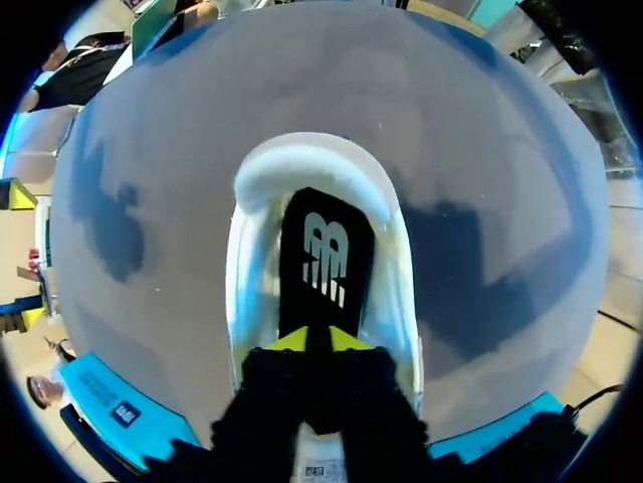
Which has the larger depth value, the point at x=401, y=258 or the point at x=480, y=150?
I'd go with the point at x=480, y=150.
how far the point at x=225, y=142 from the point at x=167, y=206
My estimate is 0.091 m.
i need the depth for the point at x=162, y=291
About 0.187 m from the camera.
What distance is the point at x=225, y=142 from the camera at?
The depth is 0.167 m.
